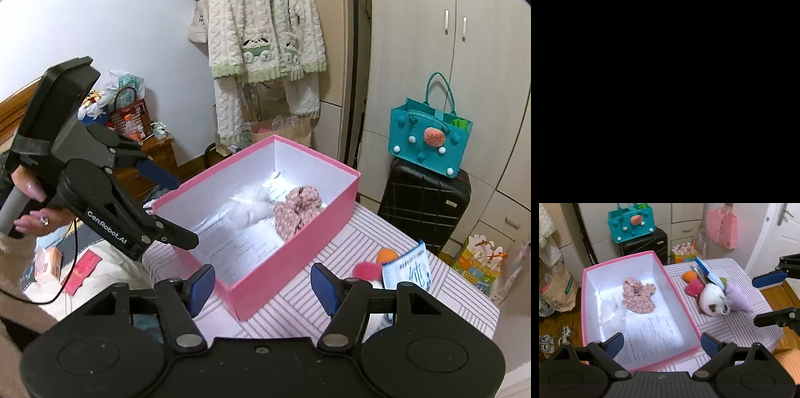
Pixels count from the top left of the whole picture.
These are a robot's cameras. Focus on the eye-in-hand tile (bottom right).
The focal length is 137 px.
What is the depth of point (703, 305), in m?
0.34
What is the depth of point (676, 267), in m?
0.49
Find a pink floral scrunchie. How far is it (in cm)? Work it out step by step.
Pixel: (639, 295)
Endpoints: (622, 295), (651, 296)
Apparent size = √((651 - 622)² + (296 - 295)²) = 29 px
Physical size ≈ 8.2 cm
Distance = focal length · physical size / apparent size = 137 · 8.2 / 29 = 38.7 cm
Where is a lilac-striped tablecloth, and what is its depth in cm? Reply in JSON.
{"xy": [732, 325], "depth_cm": 34.6}
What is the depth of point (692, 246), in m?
1.23
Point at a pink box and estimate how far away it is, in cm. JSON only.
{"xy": [647, 326], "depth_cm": 34.7}
